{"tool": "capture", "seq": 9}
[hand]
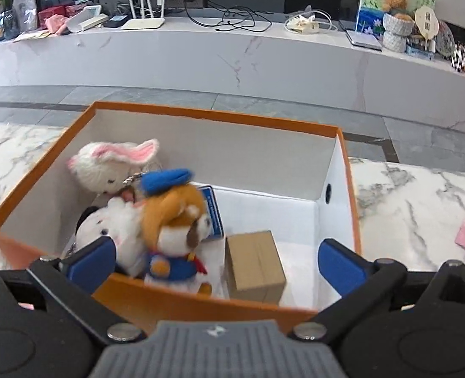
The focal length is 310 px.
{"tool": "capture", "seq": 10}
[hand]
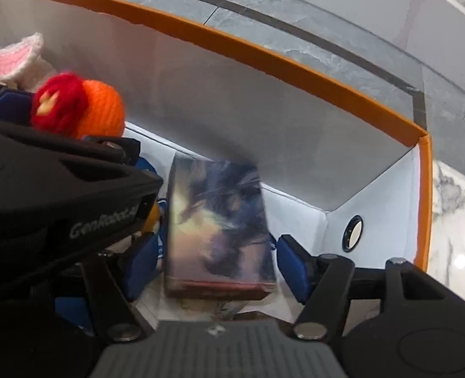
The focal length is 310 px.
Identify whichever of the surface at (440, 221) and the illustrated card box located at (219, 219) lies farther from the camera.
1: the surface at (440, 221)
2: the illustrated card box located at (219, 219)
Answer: 1
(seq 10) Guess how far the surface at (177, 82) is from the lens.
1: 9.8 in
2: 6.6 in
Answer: 2
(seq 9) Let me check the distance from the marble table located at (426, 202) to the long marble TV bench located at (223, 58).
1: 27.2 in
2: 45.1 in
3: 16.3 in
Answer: 2
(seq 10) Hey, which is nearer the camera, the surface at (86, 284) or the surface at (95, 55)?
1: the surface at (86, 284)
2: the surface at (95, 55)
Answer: 1
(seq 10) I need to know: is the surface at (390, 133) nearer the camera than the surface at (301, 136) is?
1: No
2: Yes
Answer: 2
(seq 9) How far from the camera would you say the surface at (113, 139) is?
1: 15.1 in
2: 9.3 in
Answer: 1
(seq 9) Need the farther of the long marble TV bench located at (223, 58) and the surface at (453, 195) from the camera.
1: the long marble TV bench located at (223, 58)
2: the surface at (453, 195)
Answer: 1
